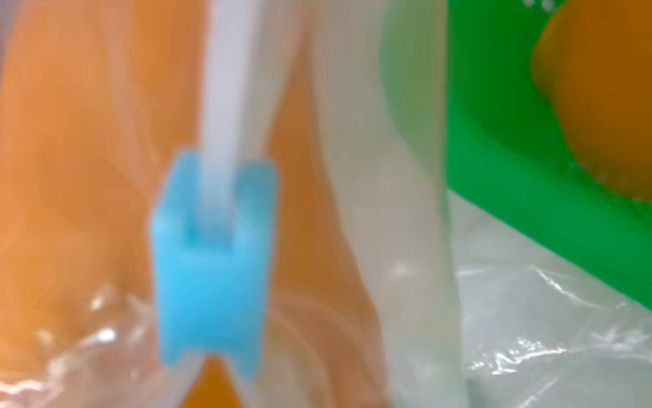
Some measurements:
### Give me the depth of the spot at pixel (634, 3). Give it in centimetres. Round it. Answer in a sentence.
From the viewpoint of this photo, the spot at pixel (634, 3) is 17 centimetres away.

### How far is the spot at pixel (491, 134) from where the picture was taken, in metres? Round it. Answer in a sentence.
The distance between the lens and the spot at pixel (491, 134) is 0.19 metres.

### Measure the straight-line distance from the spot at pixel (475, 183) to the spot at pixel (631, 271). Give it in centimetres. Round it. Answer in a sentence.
The distance separating the spot at pixel (475, 183) and the spot at pixel (631, 271) is roughly 4 centimetres.

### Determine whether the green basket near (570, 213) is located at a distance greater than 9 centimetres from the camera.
yes

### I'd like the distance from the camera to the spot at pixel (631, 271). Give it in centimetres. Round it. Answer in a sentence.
From the viewpoint of this photo, the spot at pixel (631, 271) is 16 centimetres away.

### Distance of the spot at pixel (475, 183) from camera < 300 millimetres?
yes

